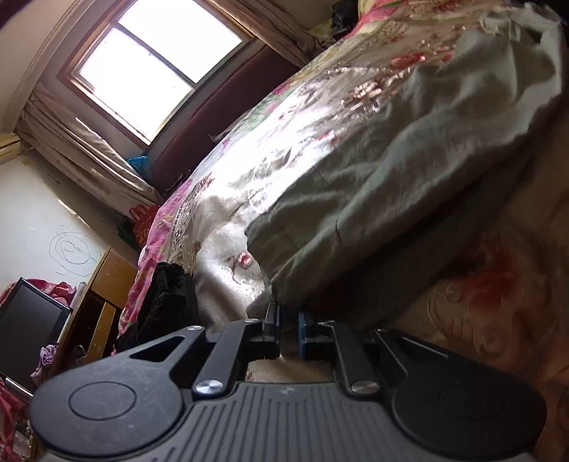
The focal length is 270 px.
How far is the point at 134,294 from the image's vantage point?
675 millimetres

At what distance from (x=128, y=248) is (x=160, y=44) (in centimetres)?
201.3

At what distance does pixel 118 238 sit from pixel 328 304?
103.75 inches

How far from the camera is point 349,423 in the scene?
0.047 m

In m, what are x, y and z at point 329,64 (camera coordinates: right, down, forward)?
(0.152, -0.630, 0.745)

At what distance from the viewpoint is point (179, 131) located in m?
2.087

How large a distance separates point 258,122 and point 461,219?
953mm

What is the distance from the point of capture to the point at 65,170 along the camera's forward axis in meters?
1.785

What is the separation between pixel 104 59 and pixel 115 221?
170.2 centimetres

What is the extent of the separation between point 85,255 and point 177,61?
1.917 meters

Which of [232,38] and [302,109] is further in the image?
[232,38]

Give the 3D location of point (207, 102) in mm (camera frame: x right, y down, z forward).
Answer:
(-676, -1247, 1976)

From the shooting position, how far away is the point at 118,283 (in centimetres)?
122.2

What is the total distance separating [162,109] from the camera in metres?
2.091

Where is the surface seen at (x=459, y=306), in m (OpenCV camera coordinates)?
(0.094, 0.032, 0.119)

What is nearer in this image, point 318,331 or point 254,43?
point 318,331

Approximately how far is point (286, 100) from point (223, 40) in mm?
1904

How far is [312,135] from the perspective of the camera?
410mm

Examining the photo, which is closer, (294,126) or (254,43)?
(294,126)

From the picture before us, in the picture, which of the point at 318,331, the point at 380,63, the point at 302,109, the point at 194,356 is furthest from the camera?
the point at 302,109

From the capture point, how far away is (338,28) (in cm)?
144.6

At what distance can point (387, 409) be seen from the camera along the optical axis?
5.2 cm

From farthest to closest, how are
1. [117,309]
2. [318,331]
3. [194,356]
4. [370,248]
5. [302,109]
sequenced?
[117,309] > [302,109] > [370,248] > [318,331] > [194,356]
